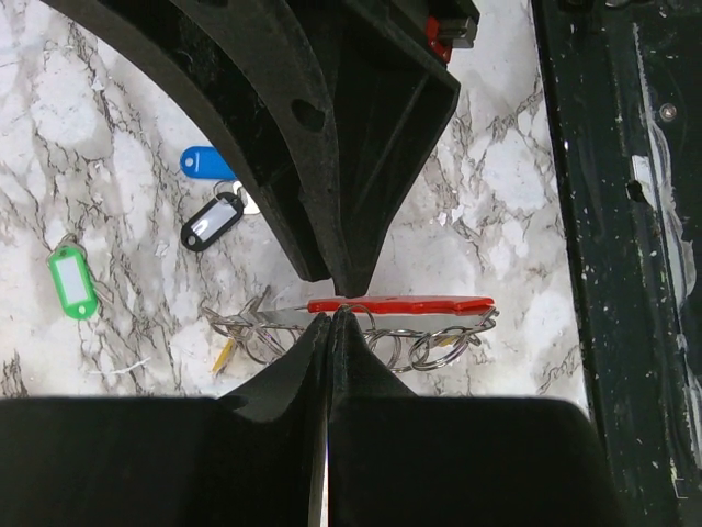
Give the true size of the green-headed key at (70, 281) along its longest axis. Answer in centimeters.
5.2 centimeters
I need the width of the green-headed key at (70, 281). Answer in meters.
0.024 meters
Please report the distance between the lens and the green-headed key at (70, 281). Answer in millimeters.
281 millimeters
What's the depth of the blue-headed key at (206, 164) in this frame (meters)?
0.288 meters
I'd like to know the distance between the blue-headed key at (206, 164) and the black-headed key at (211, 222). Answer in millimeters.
40 millimeters
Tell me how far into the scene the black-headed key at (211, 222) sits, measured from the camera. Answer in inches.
11.2 inches
